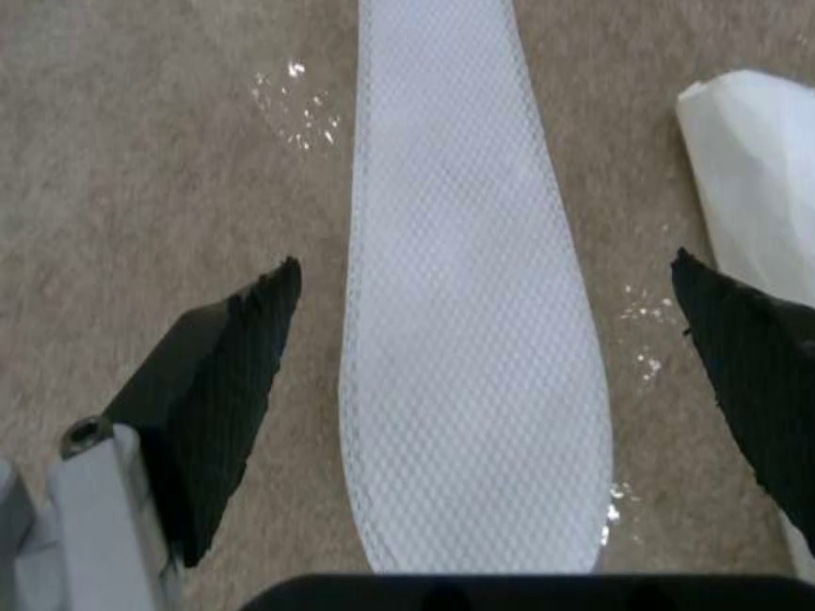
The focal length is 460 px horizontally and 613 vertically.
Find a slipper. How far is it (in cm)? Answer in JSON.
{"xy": [471, 220], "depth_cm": 20.2}
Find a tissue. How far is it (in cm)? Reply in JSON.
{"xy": [800, 181], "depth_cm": 16.7}
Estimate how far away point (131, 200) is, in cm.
22.7
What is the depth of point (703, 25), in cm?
24.2
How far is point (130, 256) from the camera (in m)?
0.22
